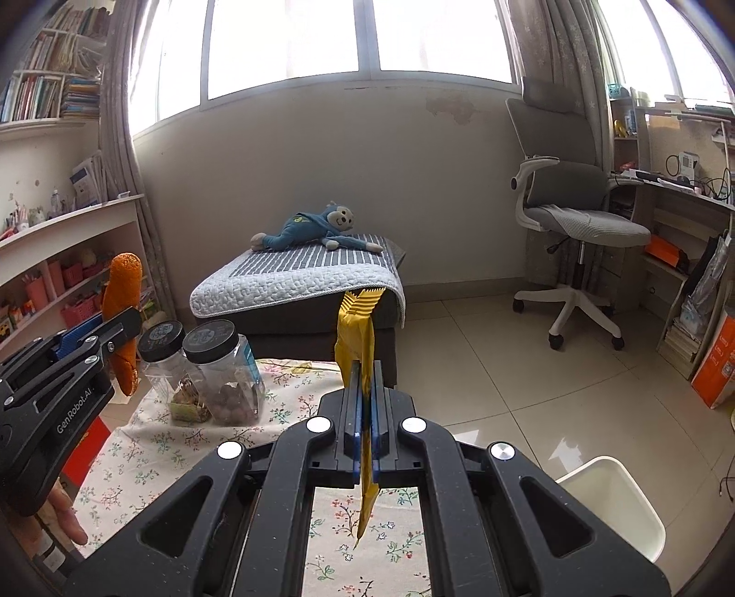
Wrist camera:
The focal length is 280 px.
Depth estimate for point (397, 171), please. In inches, please. Return JSON.
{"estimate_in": 44.3}
How far would I have to move to get from point (397, 171) to point (402, 500) in a straight line, in inches? Return JSON.
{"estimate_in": 45.7}
How far does the camera sit from point (532, 141), in inches? Return JSON.
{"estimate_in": 36.4}
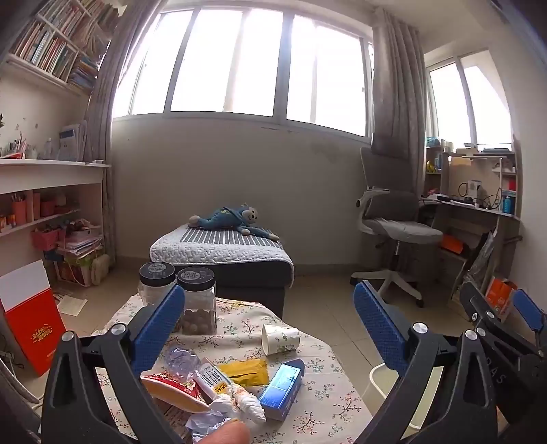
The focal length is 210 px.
Depth estimate for point (430, 165), please. In inches, please. Return JSON.
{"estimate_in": 58.3}
How far would I have to move to get from point (147, 348) to point (307, 387) in a straight line, in inches? Return JSON.
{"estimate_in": 15.8}
How far does the camera sit from point (307, 387), in inches? Return JSON.
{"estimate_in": 13.0}
